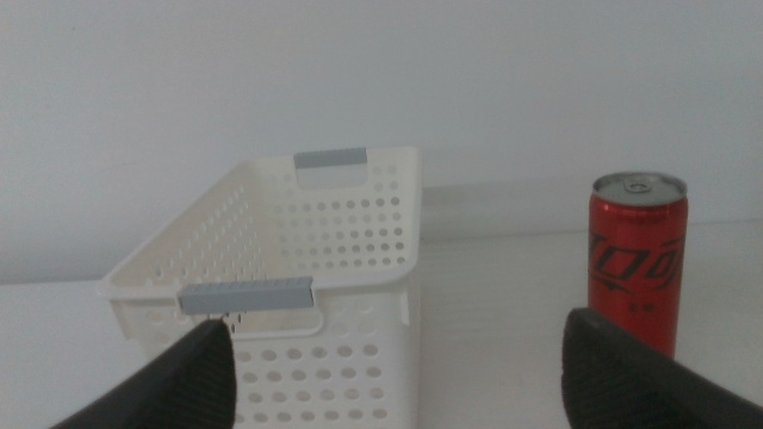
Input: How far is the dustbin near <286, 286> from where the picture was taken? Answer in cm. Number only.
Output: 28.5
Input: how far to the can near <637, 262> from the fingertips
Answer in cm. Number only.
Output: 24.4
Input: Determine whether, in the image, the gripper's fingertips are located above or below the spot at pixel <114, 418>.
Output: Above
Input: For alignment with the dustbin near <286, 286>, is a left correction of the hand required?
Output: Yes
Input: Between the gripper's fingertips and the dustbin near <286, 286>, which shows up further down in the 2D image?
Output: The gripper's fingertips
